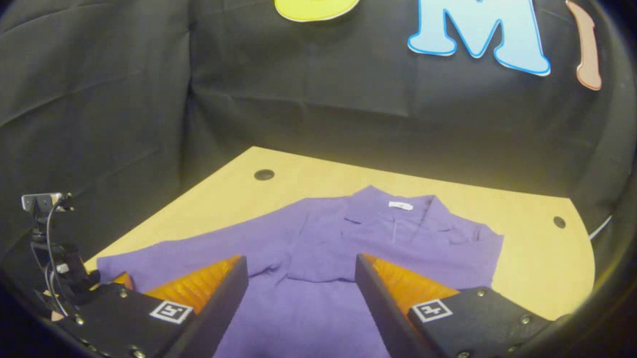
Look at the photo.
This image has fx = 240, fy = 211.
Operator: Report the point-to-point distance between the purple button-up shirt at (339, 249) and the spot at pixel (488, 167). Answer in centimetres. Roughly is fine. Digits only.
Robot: 47
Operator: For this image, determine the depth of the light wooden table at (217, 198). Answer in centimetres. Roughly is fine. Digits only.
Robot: 50
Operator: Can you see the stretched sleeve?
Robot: Yes
